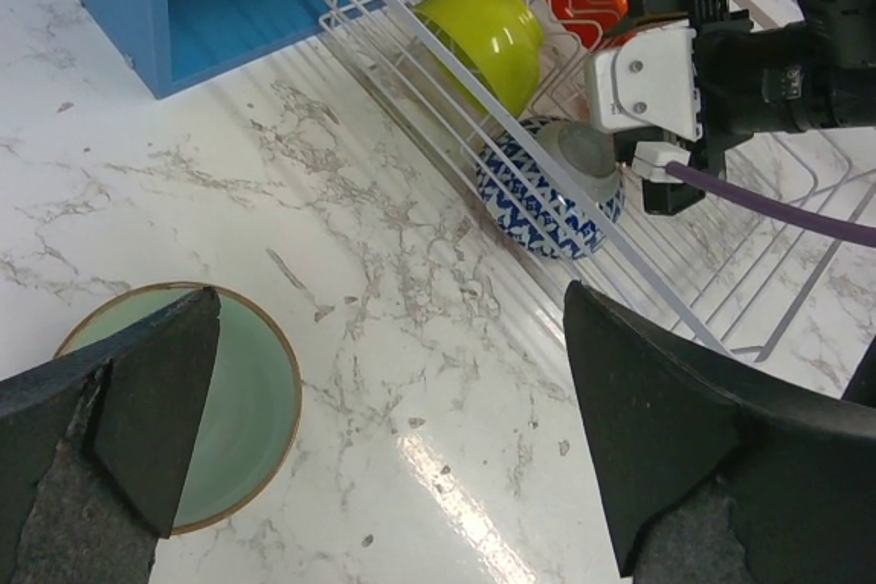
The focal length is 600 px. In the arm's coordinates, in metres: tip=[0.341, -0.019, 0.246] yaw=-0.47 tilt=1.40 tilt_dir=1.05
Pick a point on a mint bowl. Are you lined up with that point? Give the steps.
Mint bowl: pixel (228, 392)
Where the gripper would land if it went straight down: (300, 450)
Gap right in the picture ≈ -0.045 m
Gap up in the picture ≈ 0.024 m
Picture right, in the arm's axes = (cos(yaw), sin(yaw)) = (cos(-0.47), sin(-0.47)) = (0.892, -0.453)
Picture up, in the arm's axes = (-sin(yaw), cos(yaw)) = (0.453, 0.892)
Move = gap right × picture right + gap up × picture up = -0.045 × (0.892, -0.453) + 0.024 × (0.453, 0.892) = (-0.029, 0.042) m
Target = tip + move = (0.341, -0.019) + (-0.029, 0.042) = (0.312, 0.023) m
Length of the move = √((-0.029)² + 0.042²) = 0.051 m
Lined up (within 0.02 m)? 0.051 ≥ 0.02, so no
